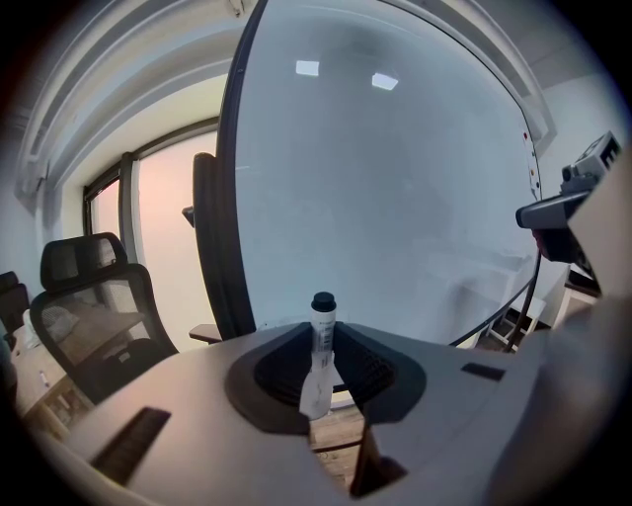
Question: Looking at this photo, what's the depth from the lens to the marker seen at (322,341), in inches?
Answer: 3.7 inches

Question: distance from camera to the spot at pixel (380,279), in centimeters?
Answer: 15.6 centimeters

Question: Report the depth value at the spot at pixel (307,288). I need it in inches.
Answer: 5.8 inches

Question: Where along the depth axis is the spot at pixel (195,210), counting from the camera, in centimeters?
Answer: 10.7 centimeters

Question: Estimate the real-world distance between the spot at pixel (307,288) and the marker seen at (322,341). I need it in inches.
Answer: 2.4 inches

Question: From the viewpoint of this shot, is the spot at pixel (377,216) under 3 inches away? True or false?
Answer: False

